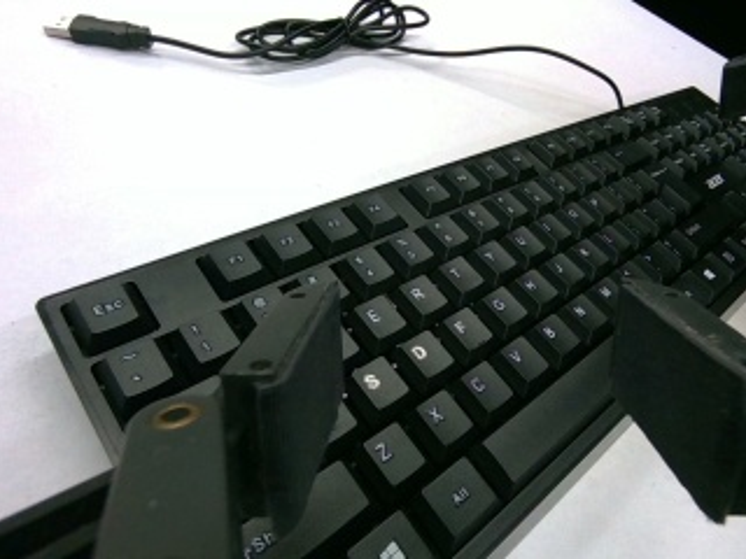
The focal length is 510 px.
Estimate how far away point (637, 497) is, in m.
0.17
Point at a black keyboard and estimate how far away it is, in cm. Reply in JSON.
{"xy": [476, 255], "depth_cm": 19.6}
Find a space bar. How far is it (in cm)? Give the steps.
Location: (525, 443)
Endpoints: (537, 399), (572, 437)
Span in pixels = √((572 − 537)² + (437 − 399)²) = 52 px
Physical span ≈ 1.6 cm
Depth = focal length × physical span / span in pixels = 510 × 1.6 / 52 = 15.7 cm
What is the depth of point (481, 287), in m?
0.19
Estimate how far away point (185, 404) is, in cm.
6.9
